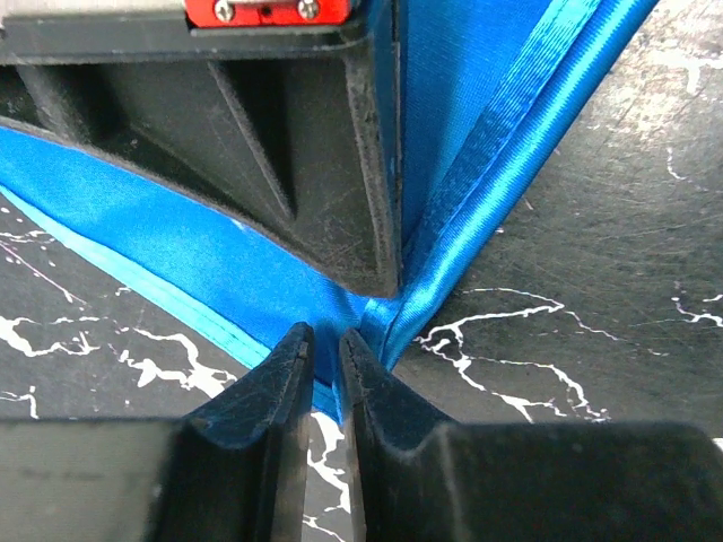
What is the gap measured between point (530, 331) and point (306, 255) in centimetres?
6.7

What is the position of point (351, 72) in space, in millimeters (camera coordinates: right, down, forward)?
(-1, -28, 69)

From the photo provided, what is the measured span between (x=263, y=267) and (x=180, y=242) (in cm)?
3.0

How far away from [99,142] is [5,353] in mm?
154

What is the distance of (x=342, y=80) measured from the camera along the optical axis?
3.36 inches

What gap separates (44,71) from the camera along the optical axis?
0.267 ft

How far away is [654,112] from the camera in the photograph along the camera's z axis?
116 millimetres

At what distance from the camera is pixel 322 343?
0.153m

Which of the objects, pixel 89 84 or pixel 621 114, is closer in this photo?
pixel 89 84

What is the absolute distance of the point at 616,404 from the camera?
139 millimetres

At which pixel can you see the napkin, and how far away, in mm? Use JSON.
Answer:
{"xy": [201, 243], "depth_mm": 153}

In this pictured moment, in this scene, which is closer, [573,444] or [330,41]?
[573,444]

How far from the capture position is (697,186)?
0.119m

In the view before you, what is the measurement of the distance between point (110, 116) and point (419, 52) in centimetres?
7.1

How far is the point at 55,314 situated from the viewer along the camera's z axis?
0.181 meters

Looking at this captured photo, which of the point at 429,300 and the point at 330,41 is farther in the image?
the point at 429,300

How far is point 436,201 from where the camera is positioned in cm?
12.8

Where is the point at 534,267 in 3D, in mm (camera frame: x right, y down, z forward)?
(46, -1, 133)
